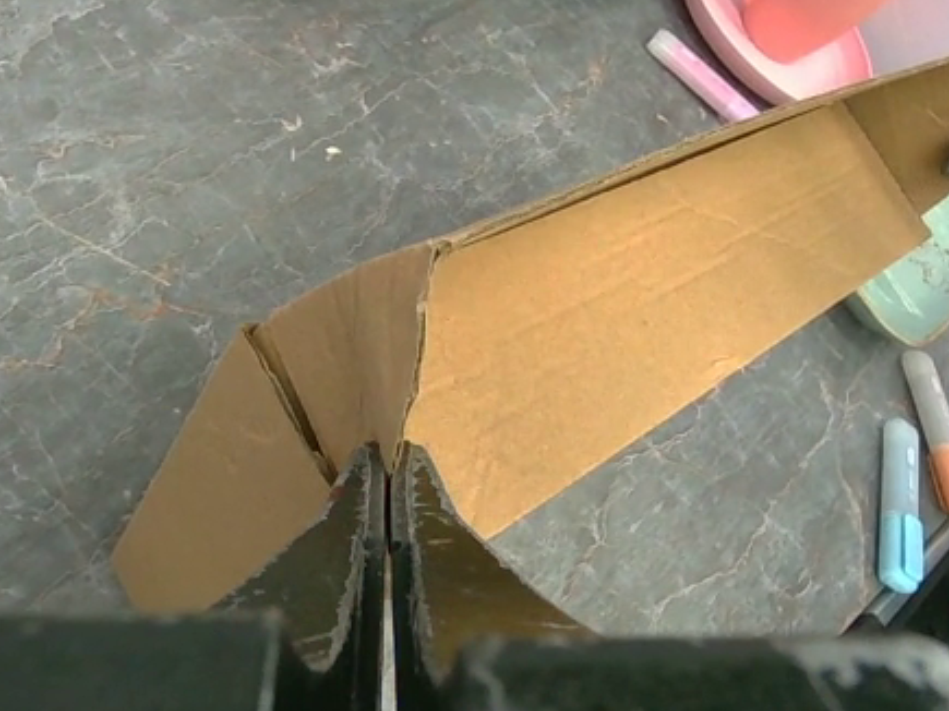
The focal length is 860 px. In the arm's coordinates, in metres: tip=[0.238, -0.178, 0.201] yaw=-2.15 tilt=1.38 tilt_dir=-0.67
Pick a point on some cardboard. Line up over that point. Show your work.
Cardboard: pixel (515, 345)
Going straight down, the gripper lands at: (160, 641)
Error right in the image: about 0.038 m
Error up in the image: about 0.040 m
Image right, in the arm's axes = (cos(yaw), sin(yaw)) = (cos(-2.15), sin(-2.15)) = (-0.547, -0.837)
Image up, in the arm's axes = (-sin(yaw), cos(yaw)) = (0.837, -0.547)
Move = error right * image right + error up * image up = 0.038 * (-0.547, -0.837) + 0.040 * (0.837, -0.547) = (0.013, -0.054) m
New position = tip + move = (0.238, -0.178) + (0.013, -0.054) = (0.251, -0.232) m
Length of the move = sqrt(0.013^2 + (-0.054)^2) = 0.056 m
Lined up before moving (within 0.02 m)? 0.056 >= 0.02, so no
